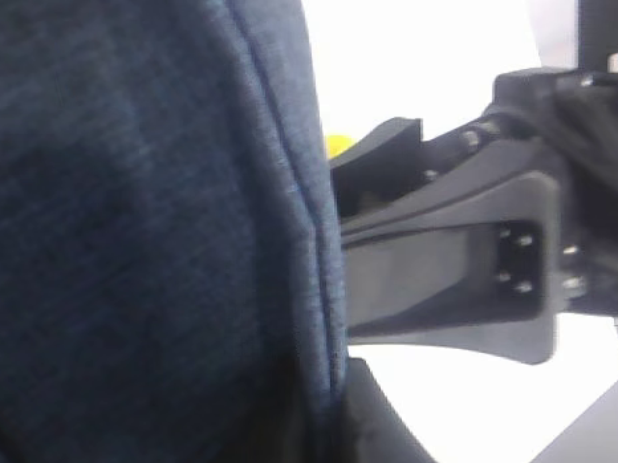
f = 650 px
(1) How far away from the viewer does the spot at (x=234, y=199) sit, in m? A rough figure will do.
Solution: 0.10
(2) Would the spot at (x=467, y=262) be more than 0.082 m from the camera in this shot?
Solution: yes
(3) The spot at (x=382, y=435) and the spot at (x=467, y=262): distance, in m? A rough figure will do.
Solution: 0.08
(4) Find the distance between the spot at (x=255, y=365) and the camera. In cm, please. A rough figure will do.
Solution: 11
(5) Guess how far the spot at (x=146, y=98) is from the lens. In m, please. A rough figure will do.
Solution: 0.10
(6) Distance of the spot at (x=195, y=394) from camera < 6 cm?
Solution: no
